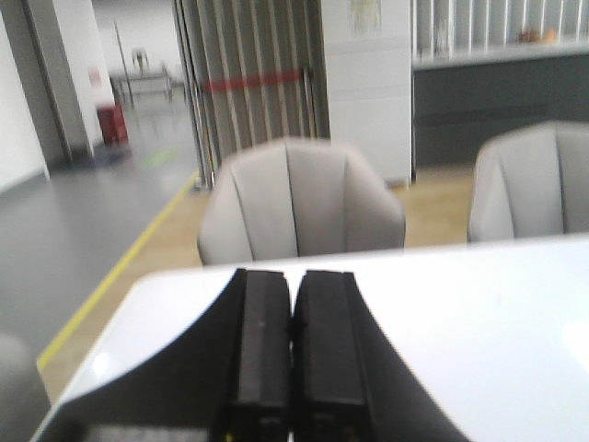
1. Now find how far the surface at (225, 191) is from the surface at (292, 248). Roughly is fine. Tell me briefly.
Roughly 23 cm.
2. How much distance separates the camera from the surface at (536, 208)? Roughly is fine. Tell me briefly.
Close to 102 cm.
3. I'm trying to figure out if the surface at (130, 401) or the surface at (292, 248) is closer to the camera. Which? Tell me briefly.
The surface at (130, 401), by the look of it.
